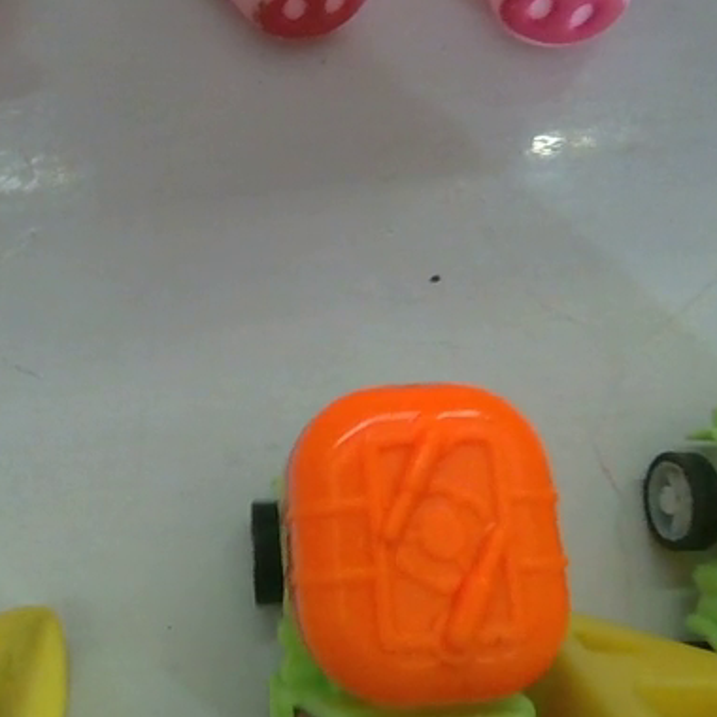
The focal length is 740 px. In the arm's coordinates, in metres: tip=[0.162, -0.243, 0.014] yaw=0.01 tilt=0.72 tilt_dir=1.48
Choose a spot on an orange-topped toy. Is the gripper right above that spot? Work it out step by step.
Orange-topped toy: pixel (427, 582)
Spot straight below the gripper: (283, 645)
Error right in the picture: about 0.010 m
Error up in the picture: about 0.008 m
Picture right, in the arm's axes = (cos(yaw), sin(yaw)) = (cos(0.01), sin(0.01)) = (1.000, 0.010)
Picture up, in the arm's axes = (-sin(yaw), cos(yaw)) = (-0.010, 1.000)
Move = error right * picture right + error up * picture up = 0.010 * (1.000, 0.010) + 0.008 * (-0.010, 1.000) = (0.010, 0.008) m
New position = tip + move = (0.162, -0.243) + (0.010, 0.008) = (0.172, -0.235) m
Length of the move = sqrt(0.010^2 + 0.008^2) = 0.013 m
Lined up (within 0.02 m)? 0.013 < 0.02, so yes
